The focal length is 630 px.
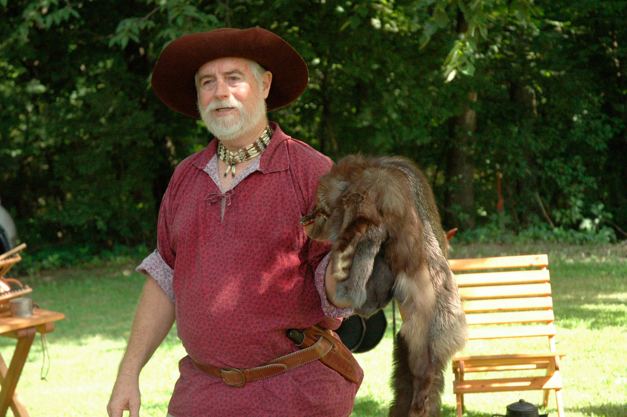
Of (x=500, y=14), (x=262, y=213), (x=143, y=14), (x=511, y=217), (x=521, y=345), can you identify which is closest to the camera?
(x=262, y=213)

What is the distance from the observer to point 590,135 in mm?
10453

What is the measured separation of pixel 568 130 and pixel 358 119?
407cm

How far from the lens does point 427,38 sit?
169 inches

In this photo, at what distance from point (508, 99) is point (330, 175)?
9.98 metres

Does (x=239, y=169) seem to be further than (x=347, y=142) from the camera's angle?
No

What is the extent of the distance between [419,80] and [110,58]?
4767 mm

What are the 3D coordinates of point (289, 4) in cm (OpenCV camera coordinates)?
(-33, -282, 865)

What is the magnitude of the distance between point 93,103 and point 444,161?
6.05 m

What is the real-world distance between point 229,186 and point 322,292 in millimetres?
458

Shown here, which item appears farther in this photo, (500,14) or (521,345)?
(500,14)

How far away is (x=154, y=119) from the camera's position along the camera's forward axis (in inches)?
375

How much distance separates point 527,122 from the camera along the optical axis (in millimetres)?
10641

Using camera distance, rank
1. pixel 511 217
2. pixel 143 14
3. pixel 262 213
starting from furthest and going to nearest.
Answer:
1. pixel 511 217
2. pixel 143 14
3. pixel 262 213

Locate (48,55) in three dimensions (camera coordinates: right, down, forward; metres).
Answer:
(-4.16, -2.41, 9.84)

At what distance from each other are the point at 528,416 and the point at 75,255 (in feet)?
29.1

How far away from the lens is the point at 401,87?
9211 mm

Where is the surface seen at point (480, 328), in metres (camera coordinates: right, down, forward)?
(1.36, 0.97, 5.09)

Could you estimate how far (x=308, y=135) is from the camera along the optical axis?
35.1 ft

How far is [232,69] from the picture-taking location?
2.00 meters

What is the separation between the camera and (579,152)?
1080 cm

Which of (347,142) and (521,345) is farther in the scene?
(347,142)

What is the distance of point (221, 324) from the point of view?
1861 millimetres
